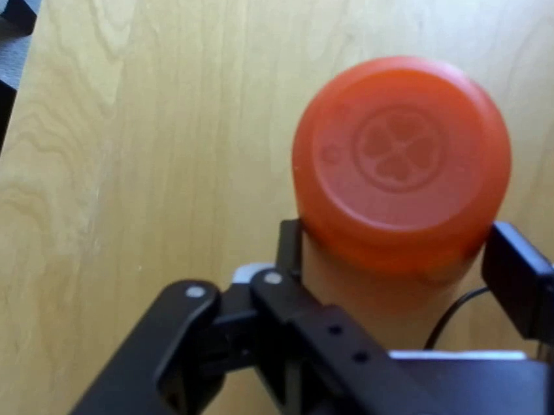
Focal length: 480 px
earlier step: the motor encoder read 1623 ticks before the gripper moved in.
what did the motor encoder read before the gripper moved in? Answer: it read 1623 ticks.
Using depth, how far is point <271, 295> from the orange cup at <400, 149>? Answer: 5.7 centimetres
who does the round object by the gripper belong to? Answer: can't tell from the photo
What's the distance to point <446, 369> from the camera position? Answer: 9.1 centimetres
distance camera point <85, 17> Answer: 29.6 centimetres
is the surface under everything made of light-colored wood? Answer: yes, it looks like it
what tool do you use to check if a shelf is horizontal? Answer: a spirit level
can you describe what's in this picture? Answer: a black gripper is reaching around a reddish-orange round object with a clover-like emblem on a light wooden surface.
